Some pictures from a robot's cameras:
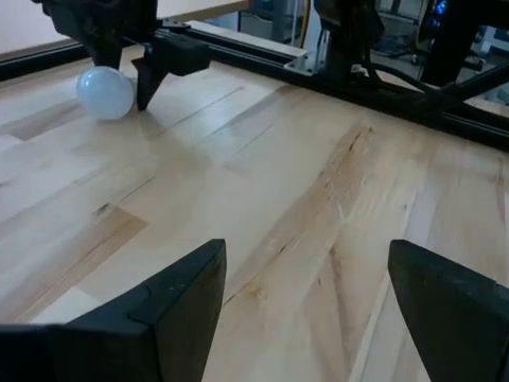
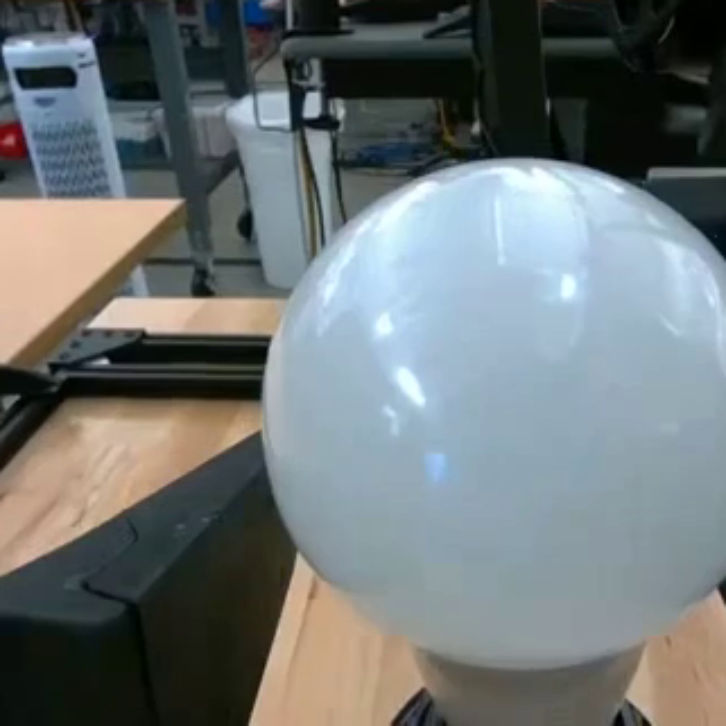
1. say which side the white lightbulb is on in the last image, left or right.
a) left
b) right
b
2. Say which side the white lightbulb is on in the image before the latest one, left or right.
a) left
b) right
a
